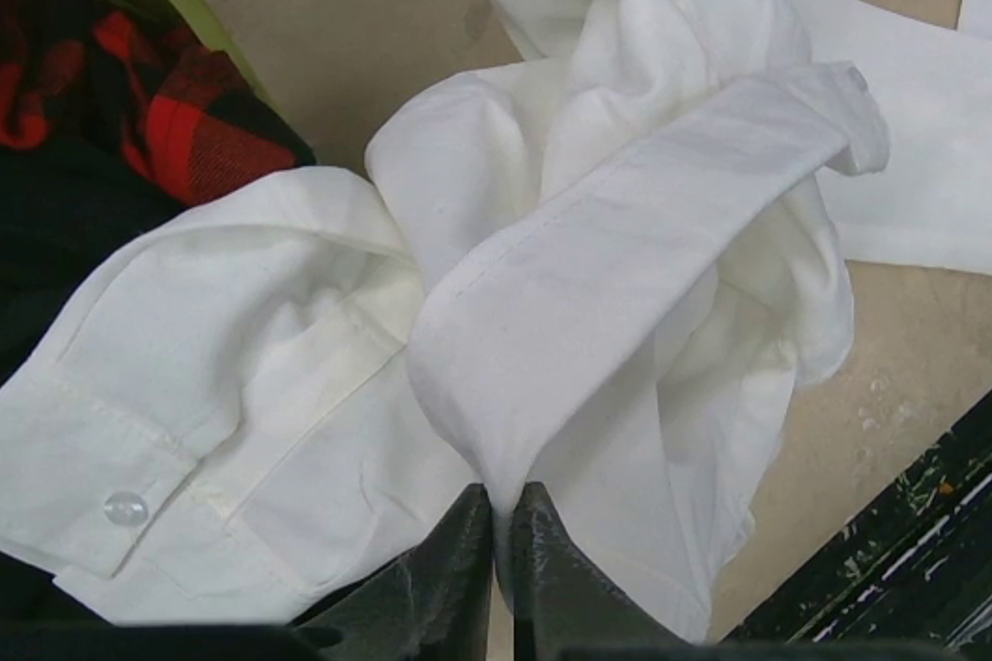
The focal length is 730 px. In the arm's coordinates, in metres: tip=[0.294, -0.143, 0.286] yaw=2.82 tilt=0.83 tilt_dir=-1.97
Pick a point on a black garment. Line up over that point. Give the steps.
Black garment: pixel (32, 221)
Where the gripper would land: (485, 418)
Offset right in the picture ~ -0.142 m
Offset up in the picture ~ 0.073 m
Picture right, in the arm's axes = (cos(yaw), sin(yaw)) = (cos(2.82), sin(2.82)) = (-0.949, 0.316)
Picture up, in the arm's axes = (-sin(yaw), cos(yaw)) = (-0.316, -0.949)
Move = offset right * picture right + offset up * picture up = -0.142 * (-0.949, 0.316) + 0.073 * (-0.316, -0.949) = (0.112, -0.114) m
New position = tip + move = (0.294, -0.143) + (0.112, -0.114) = (0.406, -0.257) m
Length of the move = sqrt(0.112**2 + (-0.114)**2) = 0.160 m
Lined up before the move (within 0.02 m)? 0.160 >= 0.02, so no
